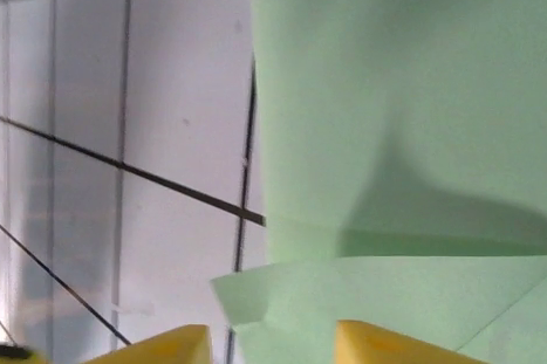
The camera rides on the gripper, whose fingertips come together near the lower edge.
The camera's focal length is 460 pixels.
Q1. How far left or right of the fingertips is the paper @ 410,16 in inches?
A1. right: 1.6

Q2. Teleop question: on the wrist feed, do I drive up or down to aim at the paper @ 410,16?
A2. up

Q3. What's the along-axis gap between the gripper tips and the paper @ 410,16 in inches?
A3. 2.7

